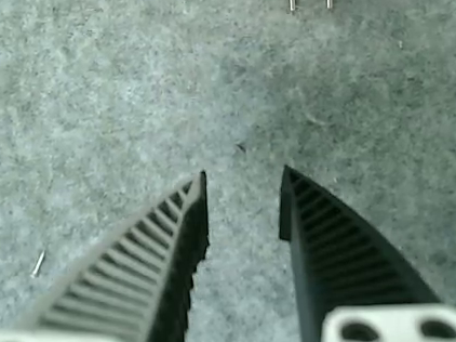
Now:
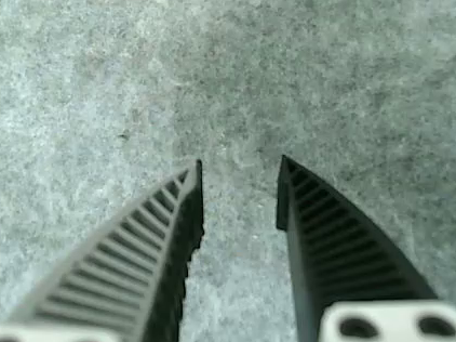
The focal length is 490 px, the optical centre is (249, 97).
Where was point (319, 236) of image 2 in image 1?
on the gripper
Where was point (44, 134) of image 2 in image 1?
[160, 115]
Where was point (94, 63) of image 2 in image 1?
[235, 69]
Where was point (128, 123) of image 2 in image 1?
[247, 136]
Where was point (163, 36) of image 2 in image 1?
[311, 70]
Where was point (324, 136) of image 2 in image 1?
[432, 218]
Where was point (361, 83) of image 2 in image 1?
out of view
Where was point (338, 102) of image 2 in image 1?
[455, 192]
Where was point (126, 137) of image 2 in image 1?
[242, 149]
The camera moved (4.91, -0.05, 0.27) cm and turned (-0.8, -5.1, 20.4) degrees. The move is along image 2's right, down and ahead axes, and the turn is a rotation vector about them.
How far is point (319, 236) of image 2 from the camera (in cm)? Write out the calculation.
In image 1: it moves with the camera, so can't triangulate
Depth ≈ 9.6 cm
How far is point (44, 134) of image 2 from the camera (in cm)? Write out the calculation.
In image 1: (160, 115)
Lens distortion: small
Without the rotation = (160, 115) rotated by (0.8, 5.1, -20.4) degrees = (214, 130)
Parallax in x = 214 - 44 = 170 px
Pixels from centre = 214 - 249 = -35 px
Depth = (focal length × move right - pixels from centre × move ahead) / parallax = (490 × 4.91 - (-35) × 0.27) / 170 = (2405.9 - (-9.45)) / 170 = 2415.35 / 170 = 14.2 cm
